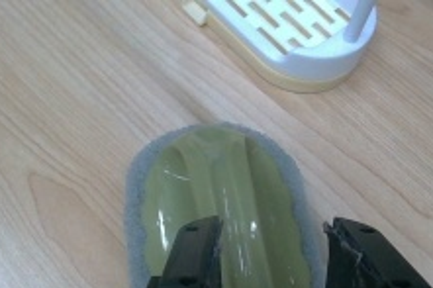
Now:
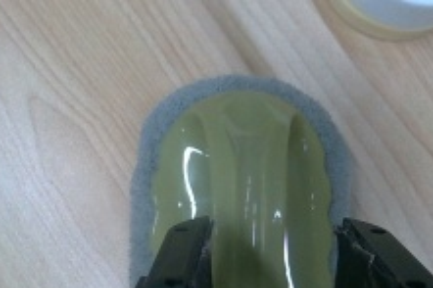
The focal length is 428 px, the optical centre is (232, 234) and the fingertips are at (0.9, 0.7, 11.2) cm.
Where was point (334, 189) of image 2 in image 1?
[292, 194]
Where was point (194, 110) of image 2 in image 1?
[170, 146]
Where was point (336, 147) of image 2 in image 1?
[286, 164]
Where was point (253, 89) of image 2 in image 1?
[213, 129]
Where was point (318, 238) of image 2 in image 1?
[289, 241]
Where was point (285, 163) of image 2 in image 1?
[249, 175]
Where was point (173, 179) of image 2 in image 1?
[158, 207]
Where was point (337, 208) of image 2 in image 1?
[299, 209]
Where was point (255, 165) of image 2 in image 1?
[227, 178]
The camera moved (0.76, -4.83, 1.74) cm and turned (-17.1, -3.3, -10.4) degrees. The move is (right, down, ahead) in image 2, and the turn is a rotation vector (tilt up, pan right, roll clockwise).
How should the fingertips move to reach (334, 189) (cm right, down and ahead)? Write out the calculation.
Match in image 1: (292, 194)
Lens distortion: small
With the camera's turn undone = (292, 194) rotated by (17.1, 3.3, 10.4) degrees = (342, 72)
Disparity in y = 72 − 189 = -117 px
Pixels from centre = 72 − 234 = -162 px
Depth = (focal length × move down − pixels from centre × move ahead) / disparity = (428 × (-4.83) − (-162) × 1.74) / (-117) = (-2067.24 − (-281.88)) / (-117) = -1785.36 / (-117) = 15.3 cm
Right of the camera = (x − centre x) × depth / focal length = (334 − 232) × 15.3 / 428 = 3.6 cm
Down from the camera = (y − centre y) × depth / focal length = (189 − 234) × 15.3 / 428 = -1.6 cm
Offset = (right, down, depth) − fingertips = (3.6, -1.6, 15.3) − (0.9, 0.7, 11.2) = (2.7, -2.3, 4.1) cm
If I closed now, would that point be between the fingertips? no
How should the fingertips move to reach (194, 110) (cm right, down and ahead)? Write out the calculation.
Match in image 1: (170, 146)
Lens distortion: small
With the camera's turn undone = (170, 146) rotated by (17.1, 3.3, 10.4) degrees = (220, -8)
Disparity in y = -8 − 110 = -118 px
Pixels from centre = -8 − 234 = -242 px
Depth = (focal length × move down − pixels from centre × move ahead) / disparity = (428 × (-4.83) − (-242) × 1.74) / (-118) = (-2067.24 − (-421.08)) / (-118) = -1646.16 / (-118) = 14.0 cm
Right of the camera = (x − centre x) × depth / focal length = (194 − 232) × 14.0 / 428 = -1.2 cm
Down from the camera = (y − centre y) × depth / focal length = (110 − 234) × 14.0 / 428 = -4.1 cm
Offset = (right, down, depth) − fingertips = (-1.2, -4.1, 14.0) − (0.9, 0.7, 11.2) = (-2.1, -4.8, 2.8) cm
If I closed now, would that point be between the fingertips? no
